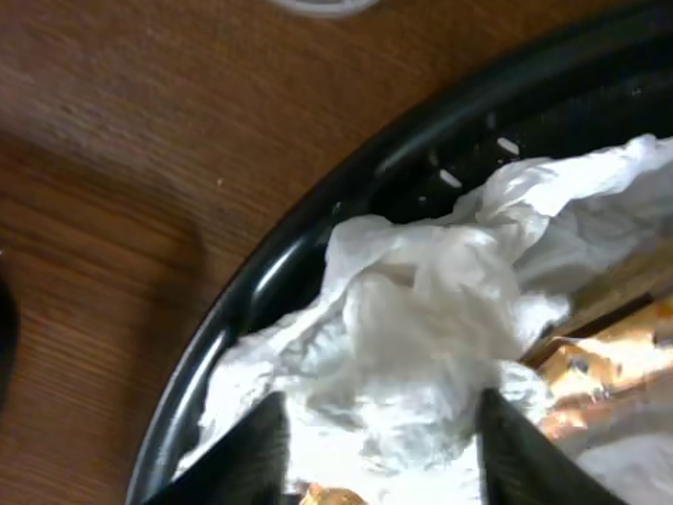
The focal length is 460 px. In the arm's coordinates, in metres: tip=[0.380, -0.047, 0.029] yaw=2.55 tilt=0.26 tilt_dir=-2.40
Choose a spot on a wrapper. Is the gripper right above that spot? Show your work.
Wrapper: pixel (645, 344)
Spot straight below the gripper: (382, 414)
Offset right in the picture ≈ 0.057 m
Offset up in the picture ≈ 0.013 m
Picture right, in the arm's axes = (cos(yaw), sin(yaw)) = (cos(2.55), sin(2.55)) = (-0.830, 0.558)
Picture up, in the arm's axes = (-sin(yaw), cos(yaw)) = (-0.558, -0.830)
Move = offset right × picture right + offset up × picture up = 0.057 × (-0.830, 0.558) + 0.013 × (-0.558, -0.830) = (-0.055, 0.021) m
Target = tip + move = (0.380, -0.047) + (-0.055, 0.021) = (0.325, -0.026) m
Length of the move = √((-0.055)² + 0.021²) = 0.059 m
Lined up (within 0.02 m)? 0.059 ≥ 0.02, so no
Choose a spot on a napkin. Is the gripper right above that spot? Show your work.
Napkin: pixel (426, 303)
Spot straight below the gripper: (382, 414)
Offset right in the picture ≈ 0.009 m
Offset up in the picture ≈ 0.025 m
Picture right, in the arm's axes = (cos(yaw), sin(yaw)) = (cos(2.55), sin(2.55)) = (-0.830, 0.558)
Picture up, in the arm's axes = (-sin(yaw), cos(yaw)) = (-0.558, -0.830)
Move = offset right × picture right + offset up × picture up = 0.009 × (-0.830, 0.558) + 0.025 × (-0.558, -0.830) = (-0.021, -0.016) m
Target = tip + move = (0.380, -0.047) + (-0.021, -0.016) = (0.359, -0.063) m
Length of the move = √((-0.021)² + (-0.016)²) = 0.026 m
Lined up (within 0.02 m)? 0.026 ≥ 0.02, so no
